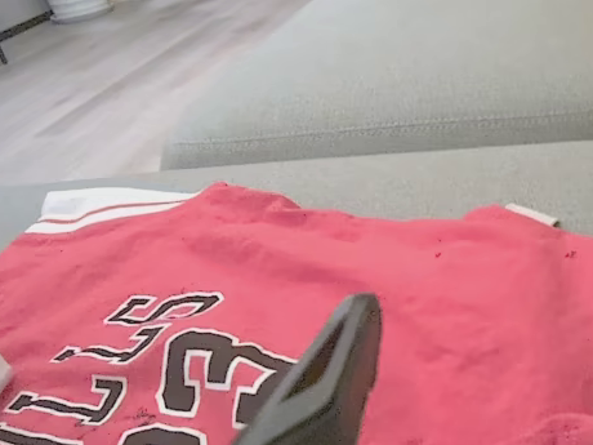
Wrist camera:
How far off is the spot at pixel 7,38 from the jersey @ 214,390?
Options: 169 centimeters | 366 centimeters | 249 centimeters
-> 366 centimeters
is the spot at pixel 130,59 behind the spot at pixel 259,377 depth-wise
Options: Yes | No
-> Yes
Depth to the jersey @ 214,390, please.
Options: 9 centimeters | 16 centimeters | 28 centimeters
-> 28 centimeters
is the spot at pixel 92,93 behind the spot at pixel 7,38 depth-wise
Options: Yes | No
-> No
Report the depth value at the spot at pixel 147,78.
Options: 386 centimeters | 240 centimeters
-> 240 centimeters
